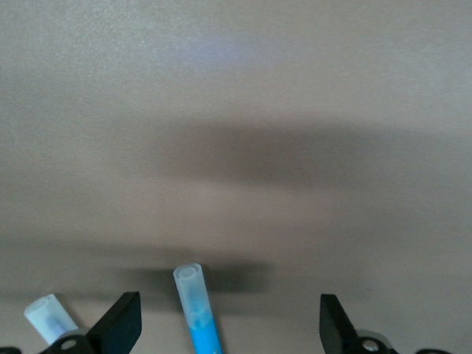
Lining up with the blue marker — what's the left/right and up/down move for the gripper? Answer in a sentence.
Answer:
The alignment correction needed for the blue marker in the gripper's frame is 0.8 inches left and 0.8 inches down.
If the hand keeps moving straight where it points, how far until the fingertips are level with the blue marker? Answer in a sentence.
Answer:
Moving straight along its axis, the tool tip reaches the level of the blue marker after 0.4 inches.
